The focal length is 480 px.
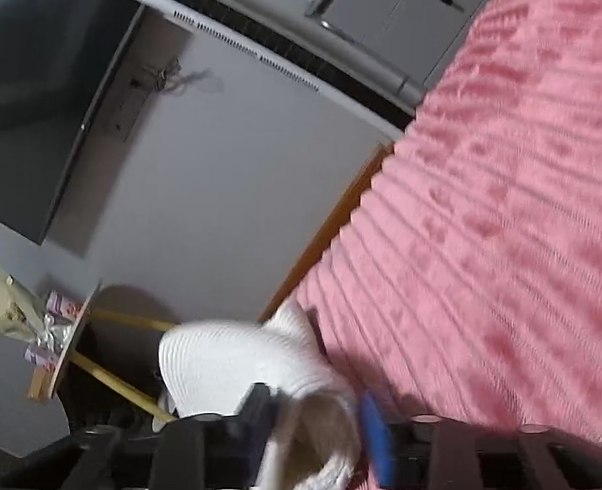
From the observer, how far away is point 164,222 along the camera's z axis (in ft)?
5.678

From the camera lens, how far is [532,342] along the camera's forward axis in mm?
109

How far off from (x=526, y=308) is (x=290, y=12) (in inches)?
55.82

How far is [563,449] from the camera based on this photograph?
0.074 meters

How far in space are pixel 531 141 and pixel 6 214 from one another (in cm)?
180.1

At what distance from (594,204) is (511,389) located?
0.052 metres

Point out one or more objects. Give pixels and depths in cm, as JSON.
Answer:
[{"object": "wall-mounted television", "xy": [31, 87], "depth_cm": 136.4}, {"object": "sweater", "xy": [255, 357], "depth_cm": 16.5}]

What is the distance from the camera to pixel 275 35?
119.0cm

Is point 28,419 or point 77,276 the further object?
point 28,419

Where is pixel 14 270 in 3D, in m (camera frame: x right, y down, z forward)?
(-1.173, 0.087, 1.757)

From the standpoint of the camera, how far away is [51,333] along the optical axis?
1526mm

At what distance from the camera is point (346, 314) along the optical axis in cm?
22.5

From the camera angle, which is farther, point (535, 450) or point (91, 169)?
point (91, 169)

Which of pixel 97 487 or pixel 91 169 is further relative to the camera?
pixel 91 169

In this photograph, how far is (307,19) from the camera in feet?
4.381

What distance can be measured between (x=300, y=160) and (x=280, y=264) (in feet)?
1.305

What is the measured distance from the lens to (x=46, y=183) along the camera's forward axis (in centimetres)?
150.6

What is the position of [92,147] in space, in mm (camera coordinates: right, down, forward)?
(-726, -350, 1586)
